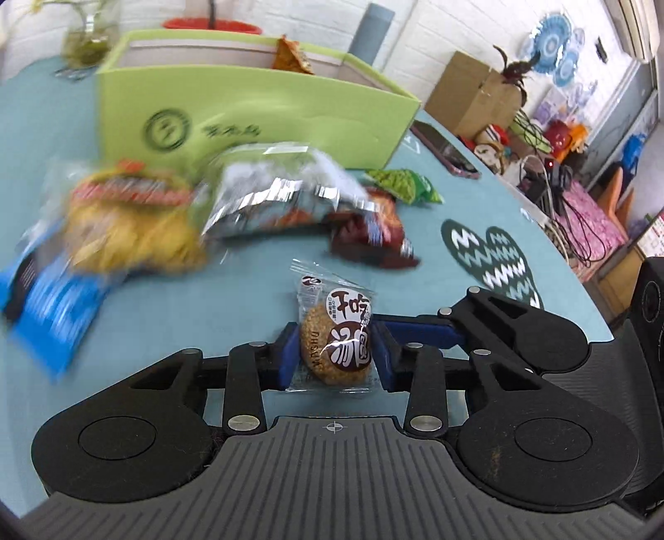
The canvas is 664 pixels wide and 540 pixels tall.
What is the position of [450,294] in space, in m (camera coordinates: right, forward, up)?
(0.094, 0.246, -0.028)

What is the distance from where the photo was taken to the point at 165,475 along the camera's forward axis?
4.1cm

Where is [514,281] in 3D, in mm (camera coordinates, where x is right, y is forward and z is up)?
(194, 301, -23)

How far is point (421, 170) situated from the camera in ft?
1.261

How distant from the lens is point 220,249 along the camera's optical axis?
0.191 metres

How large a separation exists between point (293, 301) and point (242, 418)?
0.126 meters

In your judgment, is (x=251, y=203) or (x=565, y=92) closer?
(x=251, y=203)

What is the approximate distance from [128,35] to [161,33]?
0.132 feet

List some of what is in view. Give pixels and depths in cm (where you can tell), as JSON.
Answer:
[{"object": "teal tablecloth", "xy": [187, 316], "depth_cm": 15.4}, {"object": "clear-wrapped round sesame cookie", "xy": [334, 345]}, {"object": "lime-green cardboard box", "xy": [257, 104], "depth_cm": 20.6}]

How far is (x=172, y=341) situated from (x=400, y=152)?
36.2cm

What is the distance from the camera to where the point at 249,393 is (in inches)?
2.83

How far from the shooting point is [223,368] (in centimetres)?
8.9

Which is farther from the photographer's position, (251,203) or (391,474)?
(251,203)

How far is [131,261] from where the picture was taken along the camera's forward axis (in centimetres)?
13.3

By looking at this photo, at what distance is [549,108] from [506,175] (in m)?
0.874

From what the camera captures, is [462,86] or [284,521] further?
[462,86]

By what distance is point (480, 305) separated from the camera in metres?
0.162

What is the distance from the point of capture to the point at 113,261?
125 millimetres
